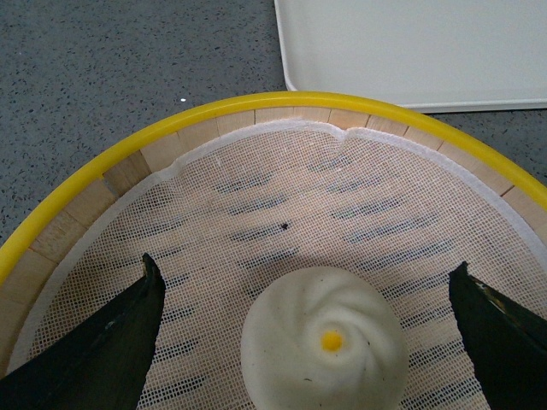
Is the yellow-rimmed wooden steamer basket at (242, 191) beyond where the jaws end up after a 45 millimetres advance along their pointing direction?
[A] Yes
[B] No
A
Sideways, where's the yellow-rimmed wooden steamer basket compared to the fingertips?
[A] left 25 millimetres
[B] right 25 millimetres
A
